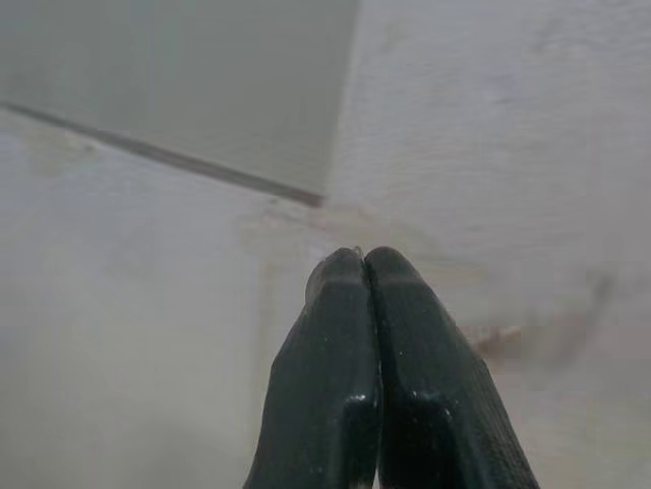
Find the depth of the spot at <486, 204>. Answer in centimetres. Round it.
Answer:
25 centimetres
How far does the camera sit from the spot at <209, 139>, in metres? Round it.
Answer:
0.29 metres
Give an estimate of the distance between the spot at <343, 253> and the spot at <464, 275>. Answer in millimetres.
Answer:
193 millimetres
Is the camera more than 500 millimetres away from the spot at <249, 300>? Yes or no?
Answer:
No
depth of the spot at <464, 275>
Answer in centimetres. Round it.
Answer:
27 centimetres
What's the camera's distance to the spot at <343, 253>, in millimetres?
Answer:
94 millimetres
